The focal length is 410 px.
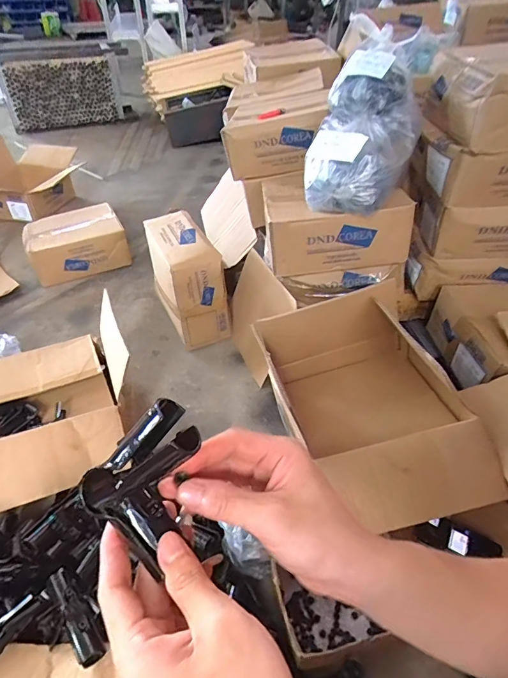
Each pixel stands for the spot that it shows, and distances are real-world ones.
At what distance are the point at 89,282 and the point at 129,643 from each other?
1480 mm

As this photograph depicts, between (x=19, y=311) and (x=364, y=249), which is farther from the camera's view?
(x=19, y=311)

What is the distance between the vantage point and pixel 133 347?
1219 millimetres

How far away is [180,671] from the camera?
20.4 centimetres

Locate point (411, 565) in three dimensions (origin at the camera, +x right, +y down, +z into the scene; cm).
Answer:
(10.7, 15.4, 28.1)

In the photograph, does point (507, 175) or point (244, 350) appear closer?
point (507, 175)

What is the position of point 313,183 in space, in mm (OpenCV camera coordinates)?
(130, -338, 896)

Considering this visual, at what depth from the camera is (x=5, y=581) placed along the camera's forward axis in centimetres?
64.2

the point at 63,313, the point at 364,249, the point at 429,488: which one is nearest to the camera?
the point at 429,488

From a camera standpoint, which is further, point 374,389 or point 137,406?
point 137,406

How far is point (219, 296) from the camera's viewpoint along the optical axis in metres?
1.13

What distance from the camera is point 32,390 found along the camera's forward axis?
3.076ft

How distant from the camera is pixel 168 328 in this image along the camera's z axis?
127.1 centimetres

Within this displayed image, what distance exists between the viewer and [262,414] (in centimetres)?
102.2

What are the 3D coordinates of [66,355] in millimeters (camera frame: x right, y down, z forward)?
(-458, 41, 1003)

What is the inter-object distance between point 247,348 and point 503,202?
2.279 ft

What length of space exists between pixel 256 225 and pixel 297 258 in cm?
35.7

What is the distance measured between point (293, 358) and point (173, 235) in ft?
1.69

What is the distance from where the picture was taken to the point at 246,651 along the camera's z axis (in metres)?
0.21

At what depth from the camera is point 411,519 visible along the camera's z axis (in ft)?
2.15

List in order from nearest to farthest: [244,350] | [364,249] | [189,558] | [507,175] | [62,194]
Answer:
1. [189,558]
2. [507,175]
3. [364,249]
4. [244,350]
5. [62,194]

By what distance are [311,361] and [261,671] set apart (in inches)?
29.27

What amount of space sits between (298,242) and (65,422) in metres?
0.62
